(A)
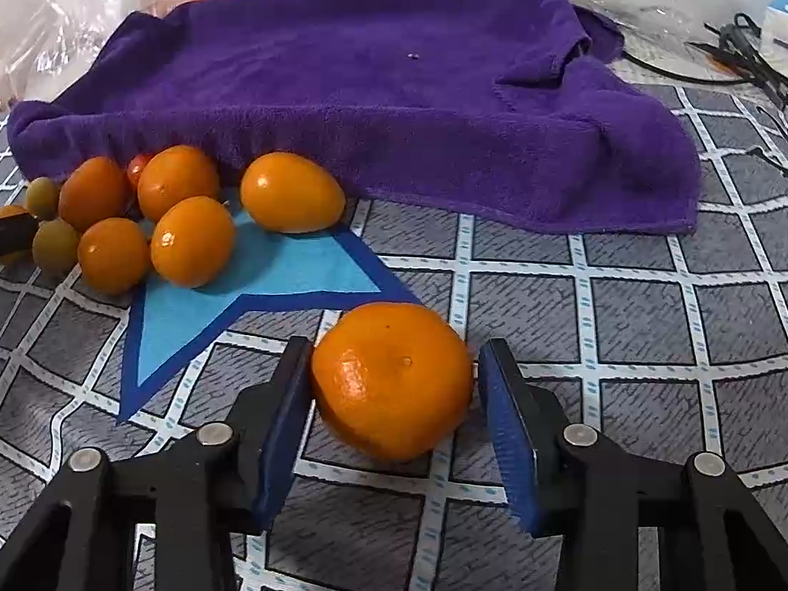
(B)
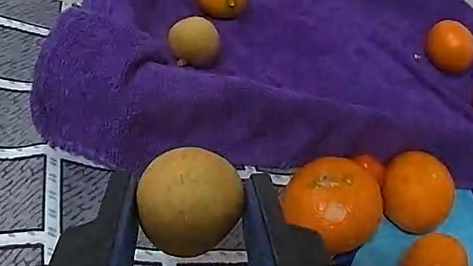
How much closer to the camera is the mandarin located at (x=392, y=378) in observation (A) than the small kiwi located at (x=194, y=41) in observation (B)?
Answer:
13.7 centimeters.
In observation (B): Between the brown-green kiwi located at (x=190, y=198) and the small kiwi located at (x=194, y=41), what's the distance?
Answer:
13.6 centimeters.
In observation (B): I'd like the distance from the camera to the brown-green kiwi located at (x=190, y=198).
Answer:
10.6 centimeters.
